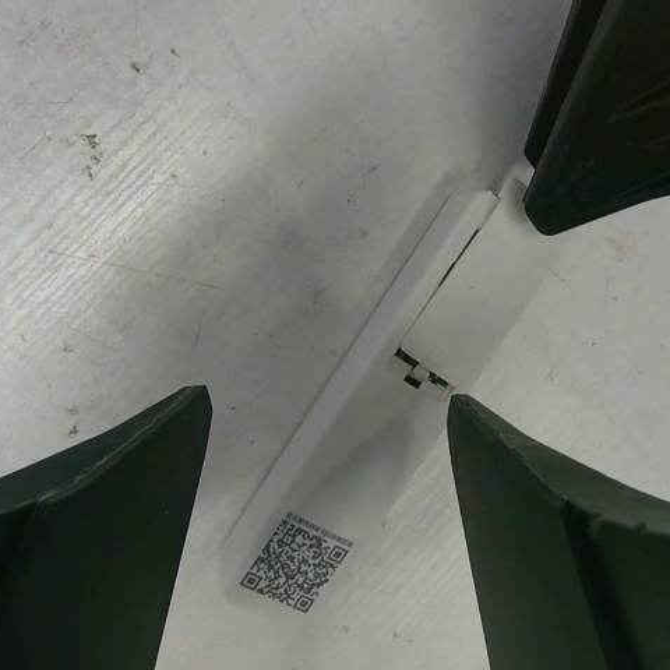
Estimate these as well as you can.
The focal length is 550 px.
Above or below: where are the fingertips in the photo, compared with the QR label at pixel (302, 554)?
above
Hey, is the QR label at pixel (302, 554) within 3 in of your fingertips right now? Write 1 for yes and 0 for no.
1
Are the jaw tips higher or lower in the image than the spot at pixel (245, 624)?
higher
